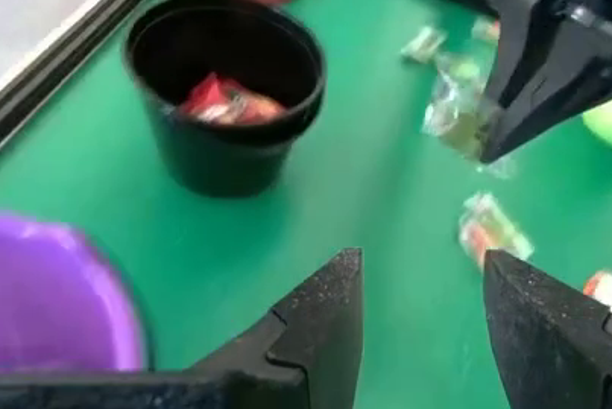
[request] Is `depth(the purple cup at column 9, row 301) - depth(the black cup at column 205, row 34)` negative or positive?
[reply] Negative.
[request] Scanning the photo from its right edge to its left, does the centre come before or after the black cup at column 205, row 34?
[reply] Before.
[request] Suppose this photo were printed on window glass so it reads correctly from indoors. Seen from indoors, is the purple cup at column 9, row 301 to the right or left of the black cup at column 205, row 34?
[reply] Left.
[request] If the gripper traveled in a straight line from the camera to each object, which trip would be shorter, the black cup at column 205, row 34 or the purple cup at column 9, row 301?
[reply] The purple cup.
